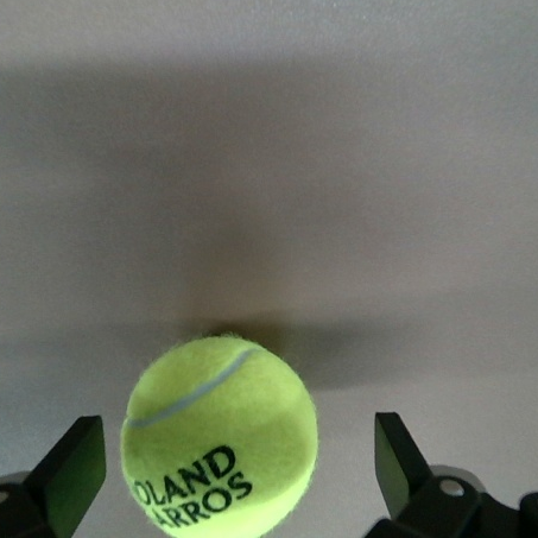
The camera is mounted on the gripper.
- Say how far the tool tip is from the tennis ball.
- That's about 0.034m.
